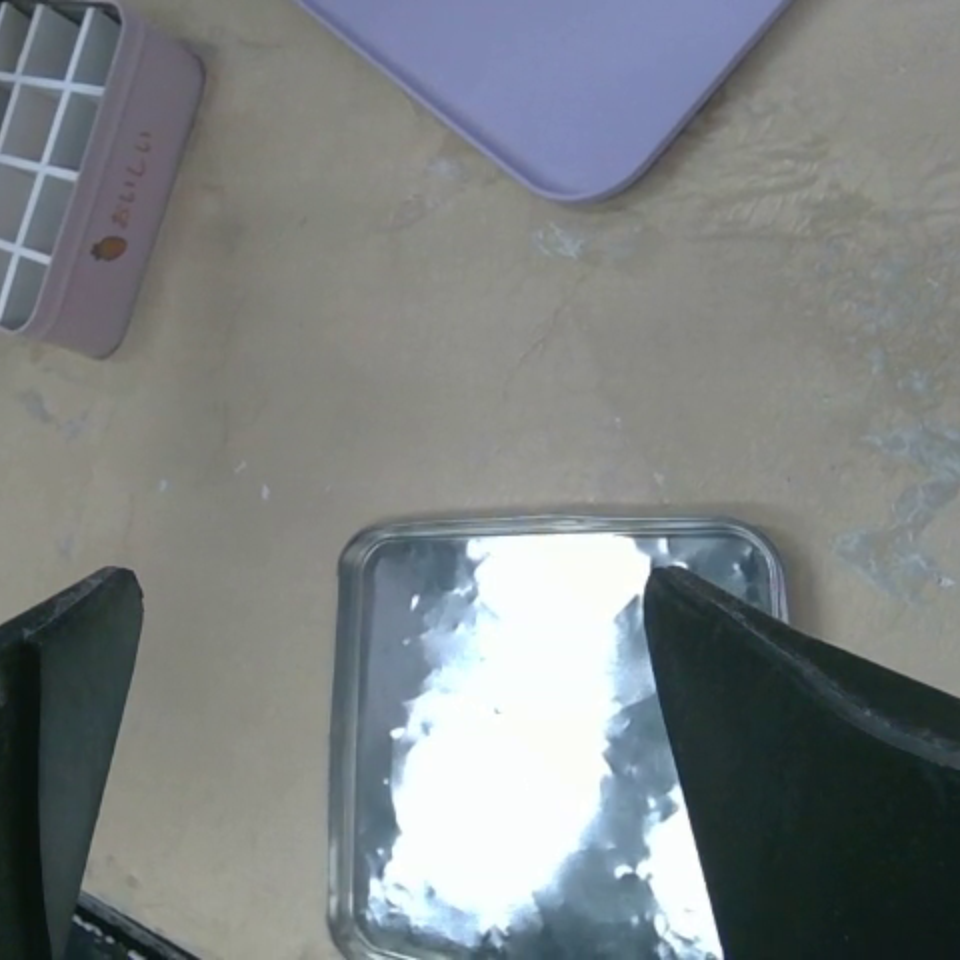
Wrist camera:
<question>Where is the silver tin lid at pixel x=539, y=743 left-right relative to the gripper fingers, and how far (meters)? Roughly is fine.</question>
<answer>For the silver tin lid at pixel x=539, y=743: 0.06 m to the right.</answer>
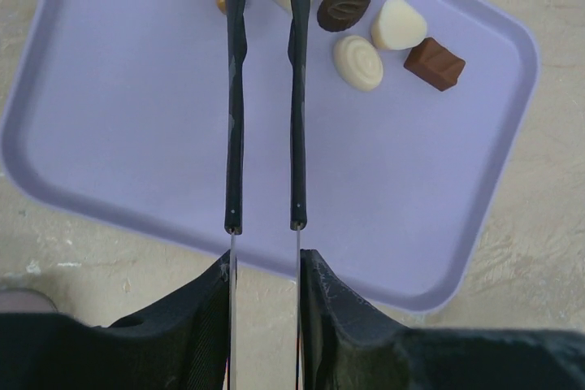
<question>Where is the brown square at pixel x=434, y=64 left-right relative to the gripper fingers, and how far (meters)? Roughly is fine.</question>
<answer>For the brown square at pixel x=434, y=64: 0.10 m to the right.</answer>
